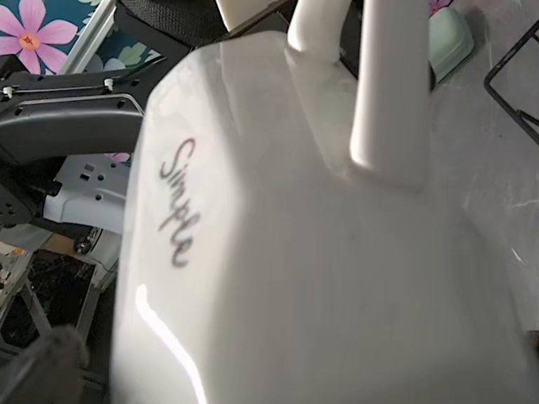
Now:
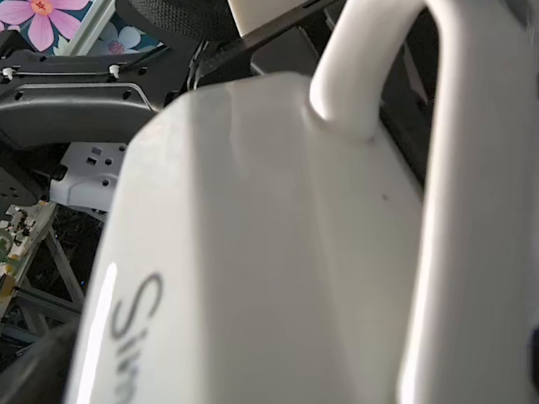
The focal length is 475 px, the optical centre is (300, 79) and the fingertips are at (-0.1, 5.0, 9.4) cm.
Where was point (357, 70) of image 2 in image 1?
[322, 12]
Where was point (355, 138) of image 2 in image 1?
[323, 61]
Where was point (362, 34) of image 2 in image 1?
out of view
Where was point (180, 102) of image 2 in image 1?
[192, 54]
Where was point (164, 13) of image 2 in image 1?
[161, 16]
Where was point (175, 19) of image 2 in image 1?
[170, 20]
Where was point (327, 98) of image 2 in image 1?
[300, 35]
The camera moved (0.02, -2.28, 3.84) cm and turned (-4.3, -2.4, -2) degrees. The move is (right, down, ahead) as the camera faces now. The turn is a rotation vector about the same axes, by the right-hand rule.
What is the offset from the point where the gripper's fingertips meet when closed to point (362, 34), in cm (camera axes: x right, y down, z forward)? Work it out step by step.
Same point in image 1: out of view, so can't triangulate
Estimated depth ≈ 9.5 cm
Right of the camera = (x - centre x) × depth / focal length = (362 - 300) × 9.5 / 475 = 1.2 cm
Down from the camera = (y - centre y) × depth / focal length = (34 - 79) × 9.5 / 475 = -0.9 cm
Offset = (right, down, depth) - fingertips = (1.2, -0.9, 9.5) - (-0.1, 5.0, 9.4) = (1.3, -5.9, 0.1) cm
Would the fingertips close on that exact spot? no
